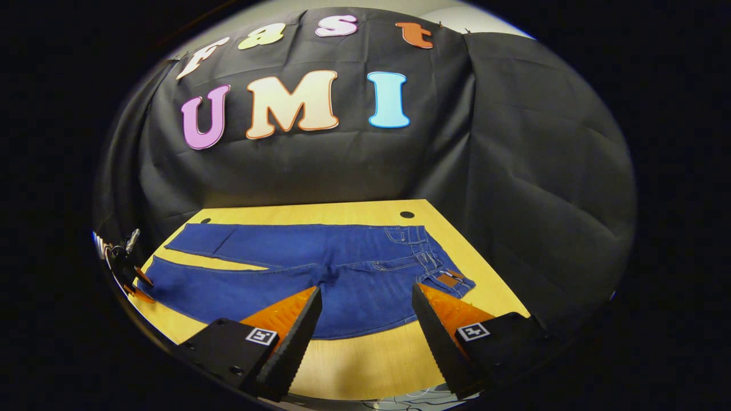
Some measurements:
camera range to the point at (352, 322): 26.1 cm
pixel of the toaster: No toaster in this image
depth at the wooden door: Not in the image
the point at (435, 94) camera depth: 66.5 cm
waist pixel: (434, 257)
